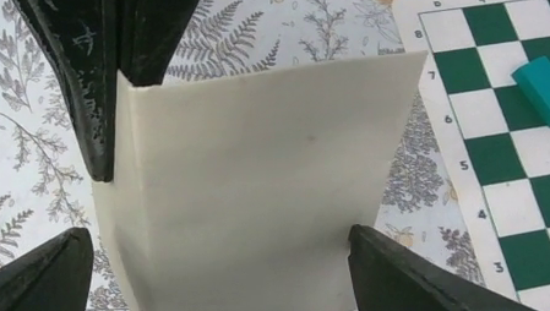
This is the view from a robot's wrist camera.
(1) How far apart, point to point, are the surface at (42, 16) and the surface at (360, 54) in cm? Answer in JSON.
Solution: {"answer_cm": 35.0}
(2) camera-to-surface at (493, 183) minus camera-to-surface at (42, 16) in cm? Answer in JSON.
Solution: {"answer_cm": 30.1}
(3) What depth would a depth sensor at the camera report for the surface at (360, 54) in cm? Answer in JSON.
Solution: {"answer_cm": 42.1}
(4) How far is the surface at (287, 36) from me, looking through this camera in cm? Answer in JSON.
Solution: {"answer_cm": 41.9}
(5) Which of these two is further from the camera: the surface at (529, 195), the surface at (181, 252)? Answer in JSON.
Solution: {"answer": "surface at (529, 195)"}
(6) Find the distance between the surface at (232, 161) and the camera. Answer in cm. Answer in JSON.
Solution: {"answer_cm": 11.9}
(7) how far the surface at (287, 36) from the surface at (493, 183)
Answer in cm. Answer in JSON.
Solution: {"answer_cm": 18.6}
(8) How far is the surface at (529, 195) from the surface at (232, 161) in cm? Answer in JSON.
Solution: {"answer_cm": 33.3}
